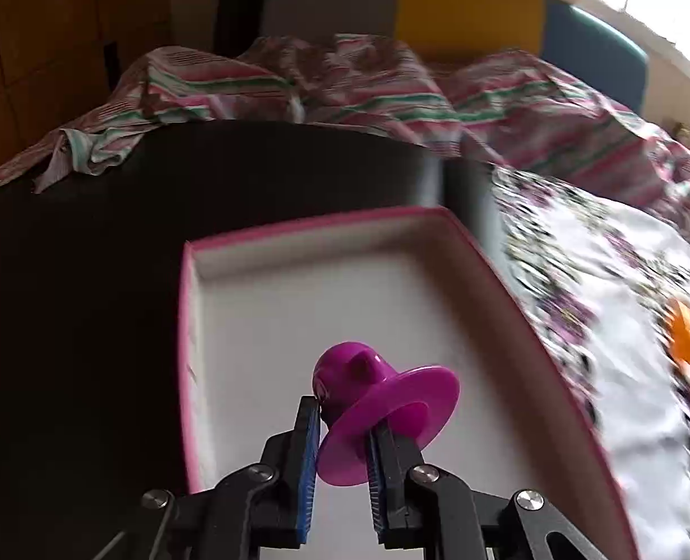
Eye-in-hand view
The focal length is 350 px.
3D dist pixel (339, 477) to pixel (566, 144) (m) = 0.665
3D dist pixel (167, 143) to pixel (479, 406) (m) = 0.472
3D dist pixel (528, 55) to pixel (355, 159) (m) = 0.609
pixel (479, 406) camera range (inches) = 6.9
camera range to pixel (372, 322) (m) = 0.211
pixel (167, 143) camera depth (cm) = 40.3
